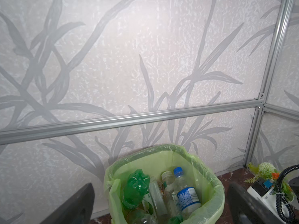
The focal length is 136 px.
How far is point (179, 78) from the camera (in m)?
0.542
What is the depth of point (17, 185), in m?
0.451
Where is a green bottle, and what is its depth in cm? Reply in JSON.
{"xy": [135, 187], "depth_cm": 34.6}
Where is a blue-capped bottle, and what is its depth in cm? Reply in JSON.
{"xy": [184, 194], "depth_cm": 38.4}
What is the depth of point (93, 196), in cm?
9.6
